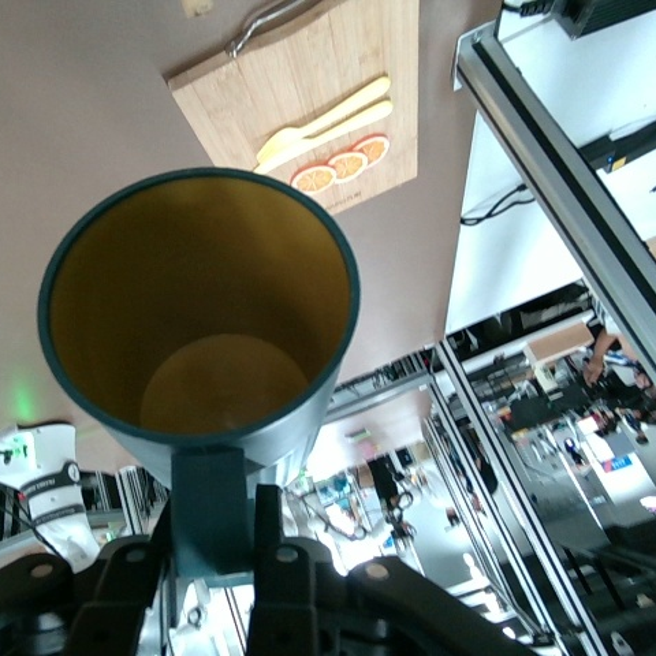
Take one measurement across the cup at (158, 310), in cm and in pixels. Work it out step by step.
Actual size ≈ 8.1 cm
Endpoints: (47, 270), (336, 375)
Size in pixels = √((336 - 47)² + (375 - 270)²) = 307 px
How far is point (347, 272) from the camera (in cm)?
14.0
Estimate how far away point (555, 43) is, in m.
0.625
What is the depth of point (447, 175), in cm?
79.9
